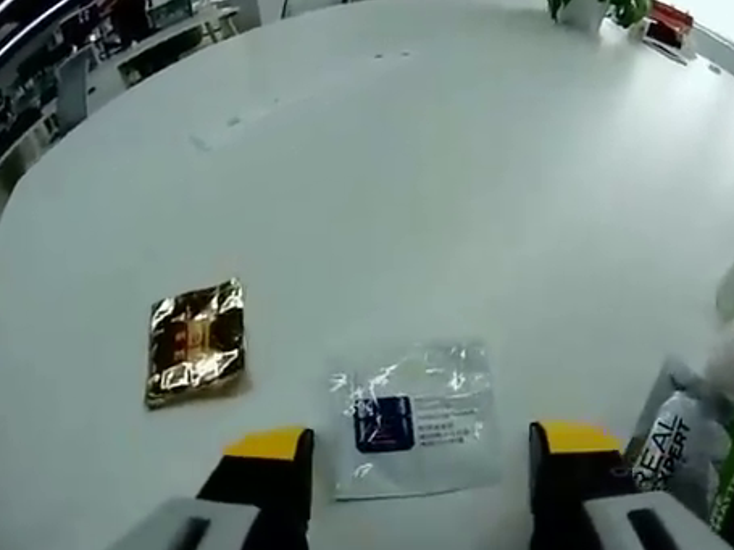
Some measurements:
Check which of the spot at pixel (x=547, y=292) and the spot at pixel (x=652, y=116) is farther from the camera.
spot at pixel (x=652, y=116)

The spot at pixel (x=389, y=323) — depth (millimetres)? Number only.
152

Q: distance between the spot at pixel (x=652, y=116) and the spot at pixel (x=592, y=139) (millimetres)? Number only.
156

